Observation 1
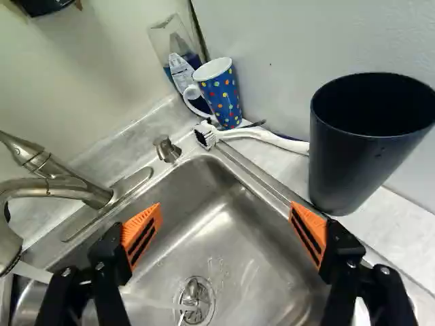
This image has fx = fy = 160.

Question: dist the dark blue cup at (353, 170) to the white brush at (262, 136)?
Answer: About 8.8 inches

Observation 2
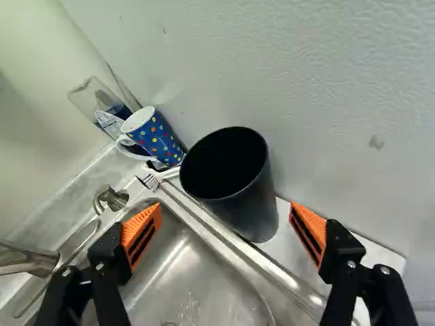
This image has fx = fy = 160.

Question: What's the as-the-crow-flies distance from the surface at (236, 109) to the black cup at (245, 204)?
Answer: About 4.5 inches

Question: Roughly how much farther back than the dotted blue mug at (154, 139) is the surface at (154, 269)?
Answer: About 4.4 inches

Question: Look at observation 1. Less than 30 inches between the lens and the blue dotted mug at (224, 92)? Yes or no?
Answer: Yes

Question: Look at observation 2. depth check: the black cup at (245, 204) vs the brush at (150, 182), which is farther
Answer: The brush

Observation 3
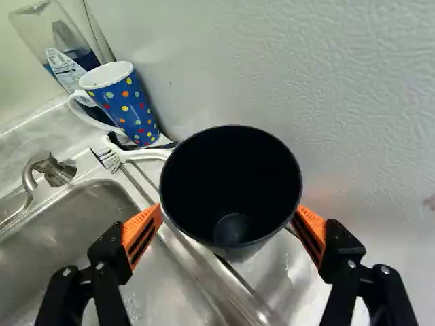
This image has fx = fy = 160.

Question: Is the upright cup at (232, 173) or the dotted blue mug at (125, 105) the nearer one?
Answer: The upright cup

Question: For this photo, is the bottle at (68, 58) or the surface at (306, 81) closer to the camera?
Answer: The surface at (306, 81)

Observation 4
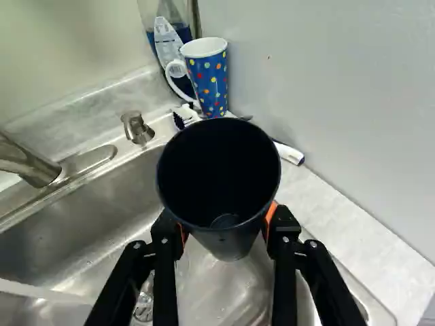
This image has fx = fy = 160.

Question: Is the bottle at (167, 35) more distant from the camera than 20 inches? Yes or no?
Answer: No

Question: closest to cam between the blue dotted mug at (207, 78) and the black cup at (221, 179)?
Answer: The black cup

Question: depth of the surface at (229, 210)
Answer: About 8.1 inches

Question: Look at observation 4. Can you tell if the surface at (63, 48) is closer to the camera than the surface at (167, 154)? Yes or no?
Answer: No

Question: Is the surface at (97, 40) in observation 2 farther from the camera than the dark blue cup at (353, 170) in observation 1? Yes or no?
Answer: Yes

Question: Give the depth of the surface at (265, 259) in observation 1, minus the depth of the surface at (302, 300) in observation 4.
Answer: 7.8 inches

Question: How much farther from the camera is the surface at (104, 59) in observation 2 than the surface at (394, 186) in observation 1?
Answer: 6.2 inches

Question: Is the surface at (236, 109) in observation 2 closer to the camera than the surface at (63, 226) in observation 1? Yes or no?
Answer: Yes

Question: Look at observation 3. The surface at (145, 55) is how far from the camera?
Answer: About 9.1 inches

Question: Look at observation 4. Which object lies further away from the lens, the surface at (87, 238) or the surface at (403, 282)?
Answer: The surface at (87, 238)

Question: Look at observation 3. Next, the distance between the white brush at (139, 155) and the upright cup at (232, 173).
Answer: About 9.3 inches

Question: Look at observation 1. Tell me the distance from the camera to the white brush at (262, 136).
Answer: About 13.9 inches

